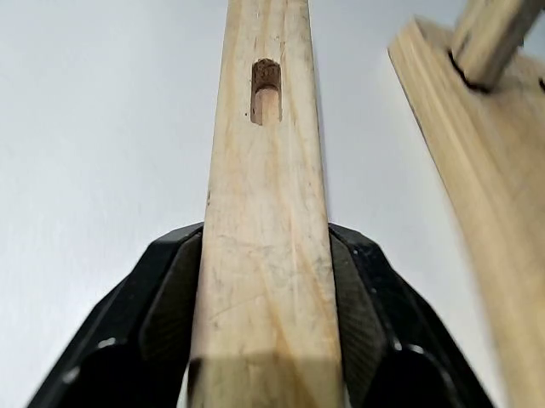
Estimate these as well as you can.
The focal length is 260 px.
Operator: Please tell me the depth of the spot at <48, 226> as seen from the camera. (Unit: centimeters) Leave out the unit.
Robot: 9.6
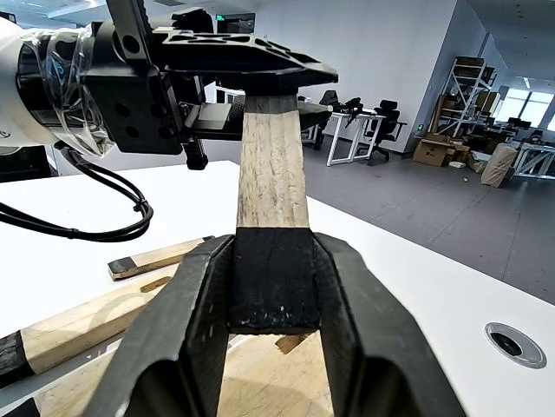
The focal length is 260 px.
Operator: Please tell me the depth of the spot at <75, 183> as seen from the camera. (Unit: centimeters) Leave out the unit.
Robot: 50.4
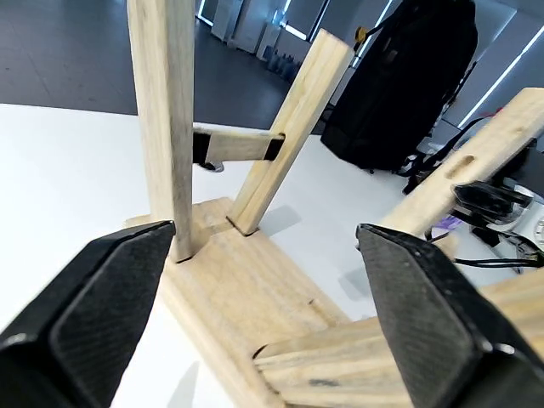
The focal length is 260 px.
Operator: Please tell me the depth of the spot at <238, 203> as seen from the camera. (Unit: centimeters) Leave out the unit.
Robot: 30.3
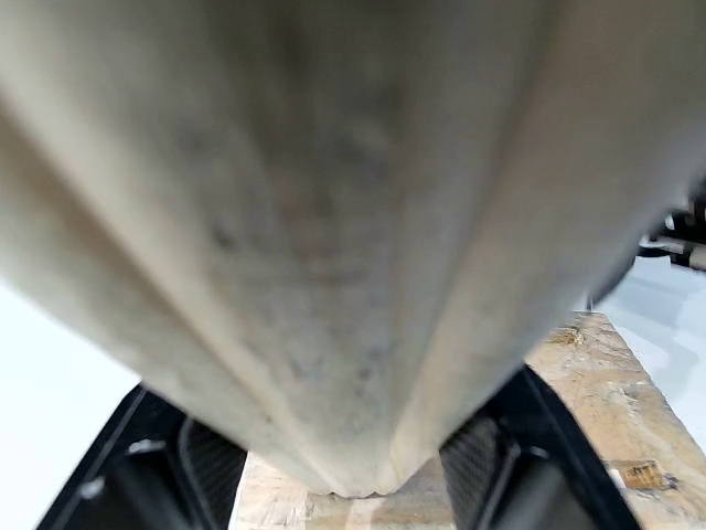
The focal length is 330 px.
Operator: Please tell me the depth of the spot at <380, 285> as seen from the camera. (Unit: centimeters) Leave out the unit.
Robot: 4.4
